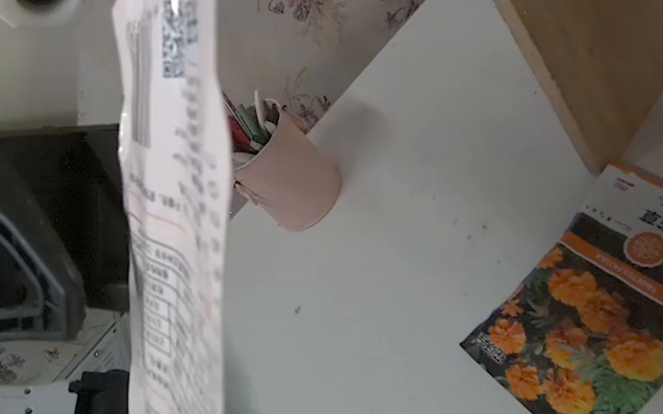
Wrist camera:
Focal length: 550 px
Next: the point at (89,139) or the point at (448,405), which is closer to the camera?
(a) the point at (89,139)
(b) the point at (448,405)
a
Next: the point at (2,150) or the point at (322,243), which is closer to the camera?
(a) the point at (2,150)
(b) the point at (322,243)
a
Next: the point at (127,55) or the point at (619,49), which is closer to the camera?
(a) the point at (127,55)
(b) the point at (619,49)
a
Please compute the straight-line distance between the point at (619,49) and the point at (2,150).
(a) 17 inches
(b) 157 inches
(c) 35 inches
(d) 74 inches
a
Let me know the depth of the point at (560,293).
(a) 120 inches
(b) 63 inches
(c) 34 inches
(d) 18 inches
d
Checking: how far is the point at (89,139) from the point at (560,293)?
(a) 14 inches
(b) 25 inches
a
